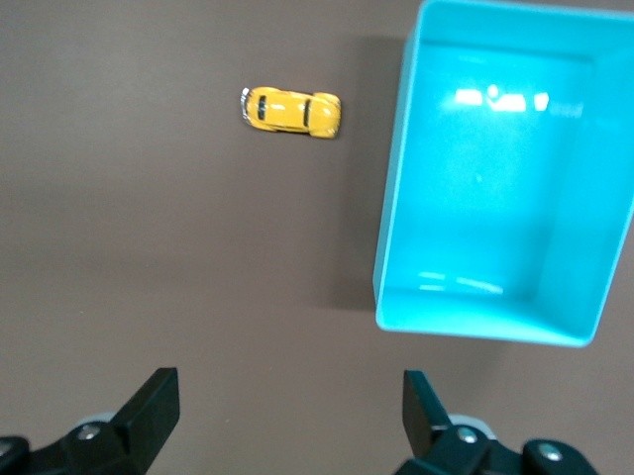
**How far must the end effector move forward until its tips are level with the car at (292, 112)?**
0.281m

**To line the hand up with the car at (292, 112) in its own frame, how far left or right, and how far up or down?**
left 0.016m, up 0.169m

